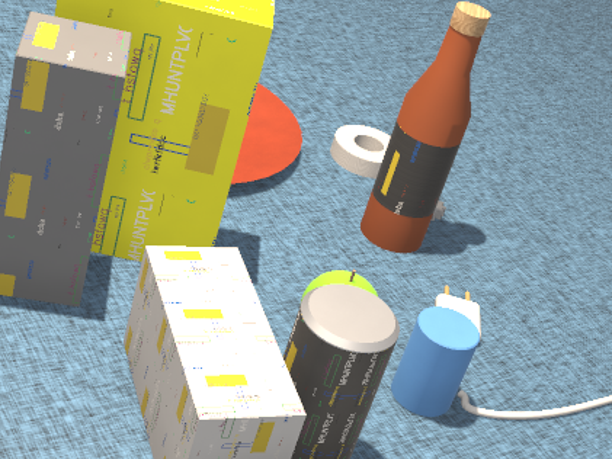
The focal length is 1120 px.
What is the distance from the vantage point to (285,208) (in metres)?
1.028

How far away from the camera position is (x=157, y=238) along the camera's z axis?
892 mm

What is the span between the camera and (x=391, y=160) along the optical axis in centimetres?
97.8

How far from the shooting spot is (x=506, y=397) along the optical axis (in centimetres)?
88.6

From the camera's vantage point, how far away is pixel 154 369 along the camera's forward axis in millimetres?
742

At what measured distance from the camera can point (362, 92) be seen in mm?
1271

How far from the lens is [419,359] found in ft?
2.688

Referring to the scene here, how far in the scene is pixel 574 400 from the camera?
0.905 metres
